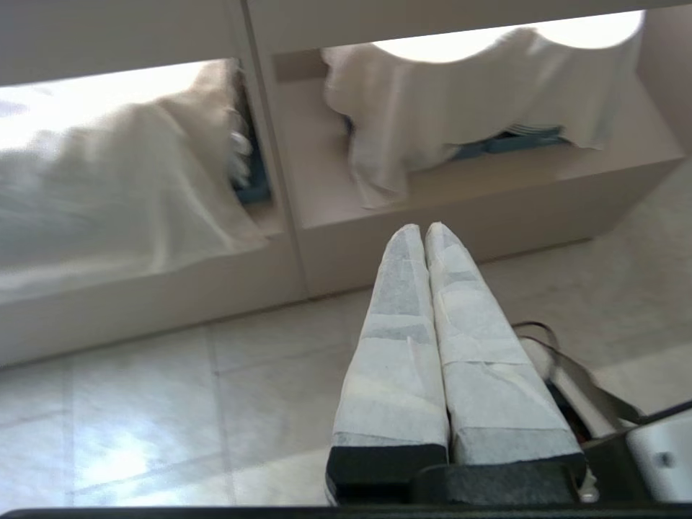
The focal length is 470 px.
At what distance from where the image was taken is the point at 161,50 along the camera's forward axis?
45.7cm

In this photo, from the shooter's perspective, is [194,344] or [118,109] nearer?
[118,109]

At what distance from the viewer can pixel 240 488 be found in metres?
1.053

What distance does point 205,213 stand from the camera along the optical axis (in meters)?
0.775

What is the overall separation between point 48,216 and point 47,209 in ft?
0.046

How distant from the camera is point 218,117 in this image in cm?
71.9

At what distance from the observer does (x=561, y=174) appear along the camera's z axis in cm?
90.3

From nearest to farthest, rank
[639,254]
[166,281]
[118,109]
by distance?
[118,109] < [166,281] < [639,254]

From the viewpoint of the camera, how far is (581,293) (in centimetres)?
124.3

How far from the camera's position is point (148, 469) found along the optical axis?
3.492ft

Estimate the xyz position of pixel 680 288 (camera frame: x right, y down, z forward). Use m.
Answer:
(0.954, 0.083, 1.258)

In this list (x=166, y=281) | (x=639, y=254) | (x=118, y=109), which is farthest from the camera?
(x=639, y=254)

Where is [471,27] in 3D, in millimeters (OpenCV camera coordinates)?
(138, -254, 505)

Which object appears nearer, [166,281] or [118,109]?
[118,109]

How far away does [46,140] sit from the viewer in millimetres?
688

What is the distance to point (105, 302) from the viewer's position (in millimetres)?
920

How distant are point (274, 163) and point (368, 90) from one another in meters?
0.229

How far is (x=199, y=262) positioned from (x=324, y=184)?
0.863ft

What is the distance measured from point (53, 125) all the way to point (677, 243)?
4.997 ft

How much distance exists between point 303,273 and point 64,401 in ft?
2.060

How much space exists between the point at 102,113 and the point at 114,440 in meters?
0.750

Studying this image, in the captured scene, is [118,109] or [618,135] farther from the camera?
[618,135]

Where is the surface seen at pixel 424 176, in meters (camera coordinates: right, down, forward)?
(0.152, -0.159, 0.887)
